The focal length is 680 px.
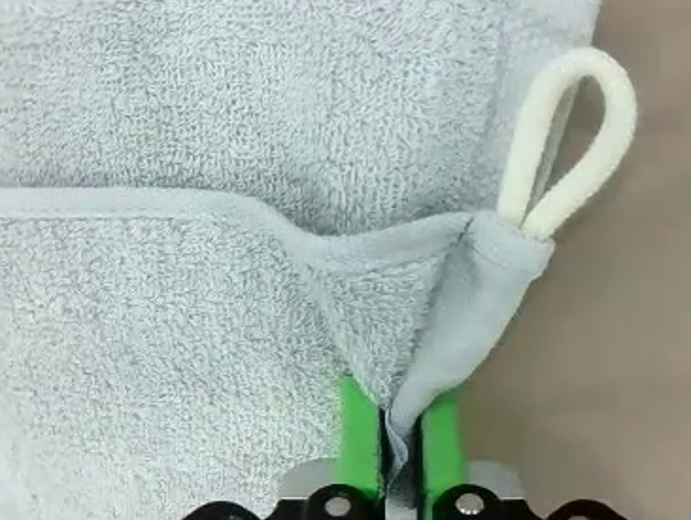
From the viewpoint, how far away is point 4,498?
0.194 m

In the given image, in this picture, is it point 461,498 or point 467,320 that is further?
point 467,320

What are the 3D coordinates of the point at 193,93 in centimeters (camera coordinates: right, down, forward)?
(-3.2, -3.5, 13.9)

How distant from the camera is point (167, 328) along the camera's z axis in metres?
0.152

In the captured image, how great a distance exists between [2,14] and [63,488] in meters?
0.132

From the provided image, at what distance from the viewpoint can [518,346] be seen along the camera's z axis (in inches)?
5.90

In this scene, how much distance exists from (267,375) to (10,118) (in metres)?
0.086

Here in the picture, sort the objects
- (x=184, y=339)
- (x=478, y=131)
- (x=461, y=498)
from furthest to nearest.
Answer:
(x=184, y=339) > (x=478, y=131) > (x=461, y=498)

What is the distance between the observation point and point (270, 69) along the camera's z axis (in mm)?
134

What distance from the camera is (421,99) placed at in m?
0.130

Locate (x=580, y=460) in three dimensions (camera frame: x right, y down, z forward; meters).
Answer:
(0.058, 0.050, 0.159)

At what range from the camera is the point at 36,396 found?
175 mm

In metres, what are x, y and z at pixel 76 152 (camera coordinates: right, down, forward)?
(-0.062, -0.024, 0.148)

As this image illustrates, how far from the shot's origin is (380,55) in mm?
129

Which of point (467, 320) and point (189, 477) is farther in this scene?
point (189, 477)

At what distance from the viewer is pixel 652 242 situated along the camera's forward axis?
136mm

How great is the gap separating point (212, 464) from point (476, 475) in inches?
2.97

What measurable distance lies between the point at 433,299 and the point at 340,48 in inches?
2.07

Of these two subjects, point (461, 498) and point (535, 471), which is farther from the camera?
point (535, 471)

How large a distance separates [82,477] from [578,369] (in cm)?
13.8

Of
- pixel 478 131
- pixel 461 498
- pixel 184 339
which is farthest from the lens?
pixel 184 339

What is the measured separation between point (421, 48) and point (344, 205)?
34 millimetres

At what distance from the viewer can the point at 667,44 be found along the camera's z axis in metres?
0.120
